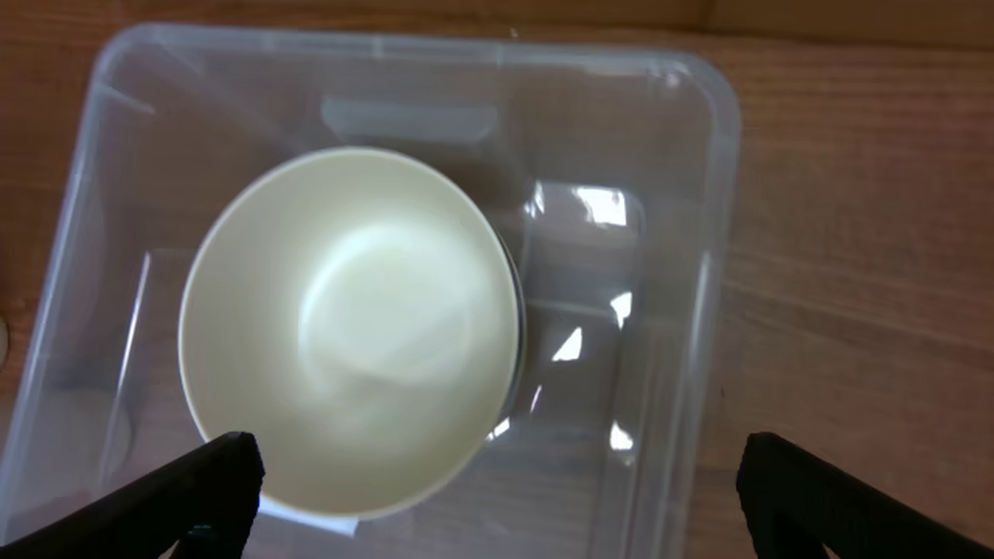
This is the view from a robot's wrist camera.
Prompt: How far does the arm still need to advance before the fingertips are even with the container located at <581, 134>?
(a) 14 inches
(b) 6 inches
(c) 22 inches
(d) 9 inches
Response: b

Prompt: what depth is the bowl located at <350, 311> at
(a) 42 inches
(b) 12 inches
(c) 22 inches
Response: b

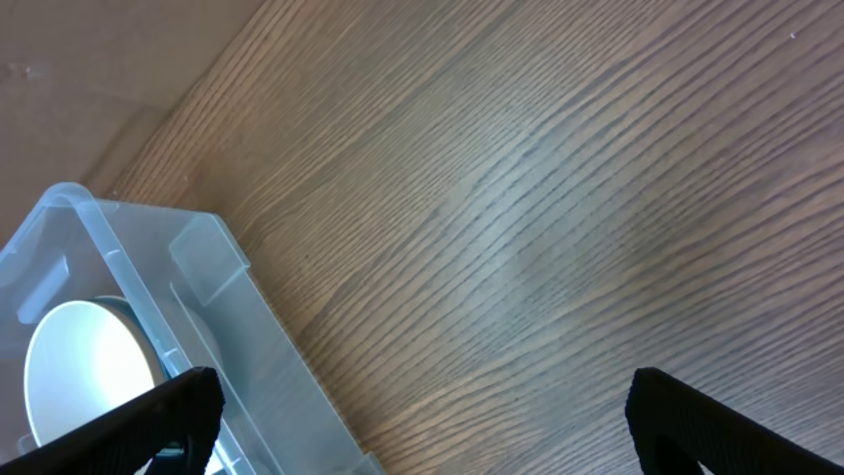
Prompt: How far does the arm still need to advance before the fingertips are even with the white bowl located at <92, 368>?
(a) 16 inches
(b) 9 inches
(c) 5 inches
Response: b

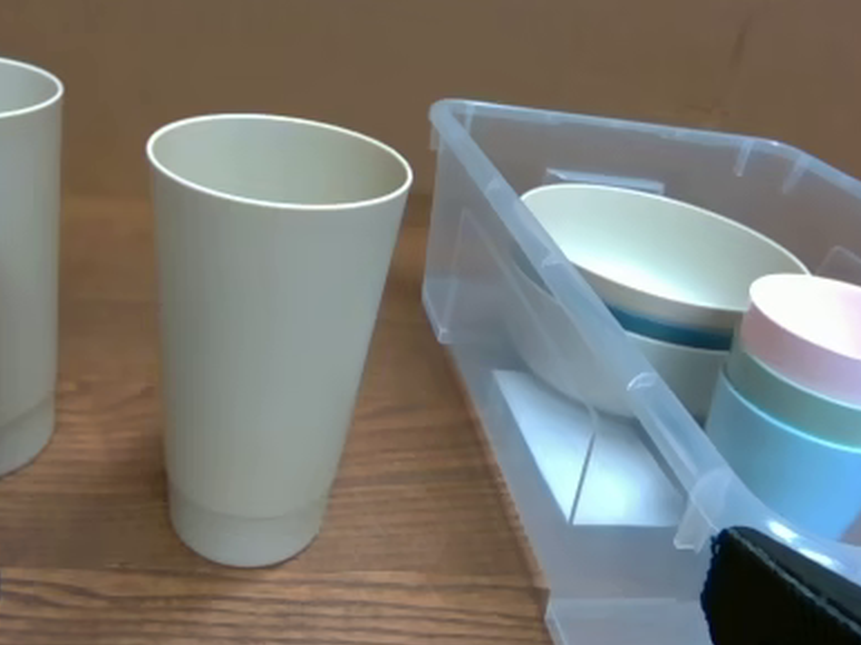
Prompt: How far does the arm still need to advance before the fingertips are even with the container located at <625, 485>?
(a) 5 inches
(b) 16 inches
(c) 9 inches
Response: a

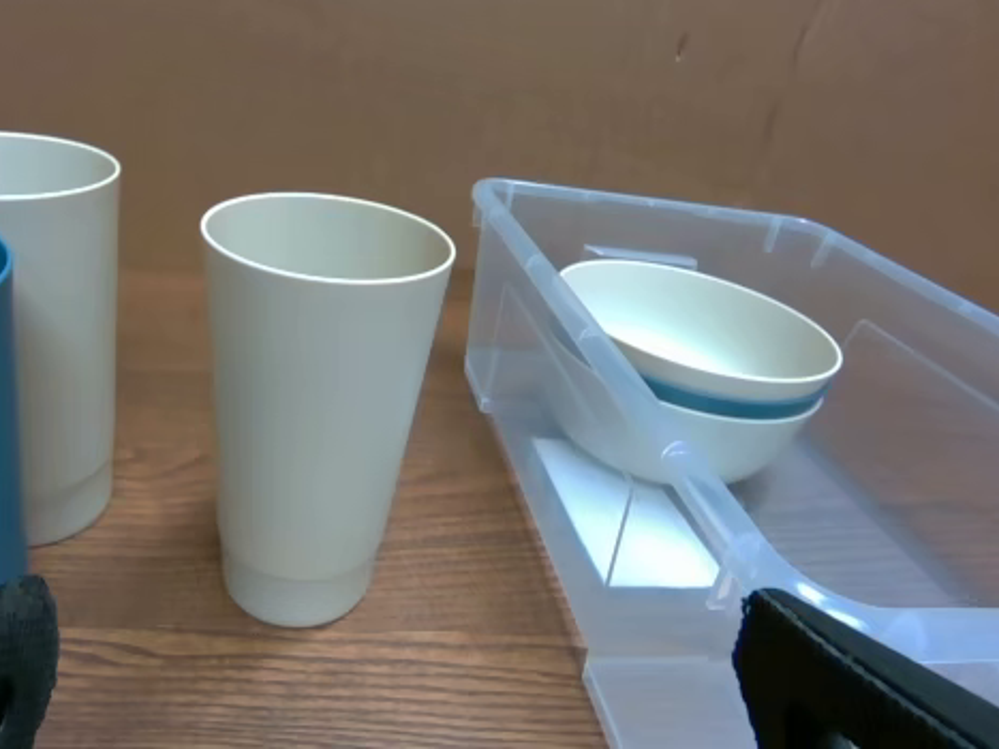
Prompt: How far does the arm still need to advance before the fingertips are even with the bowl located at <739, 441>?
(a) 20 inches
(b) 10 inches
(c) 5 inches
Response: b

